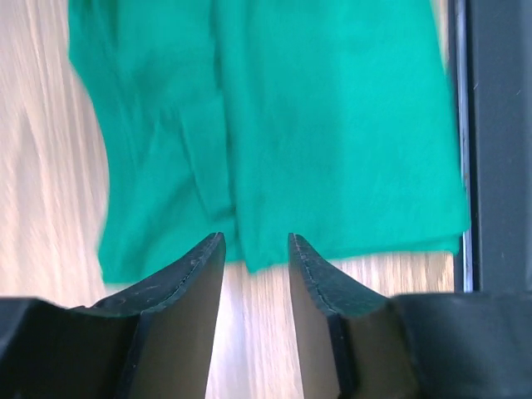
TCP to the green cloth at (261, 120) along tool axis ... 4.1 inches
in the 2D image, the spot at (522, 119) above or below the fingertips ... above
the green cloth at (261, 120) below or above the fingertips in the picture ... above
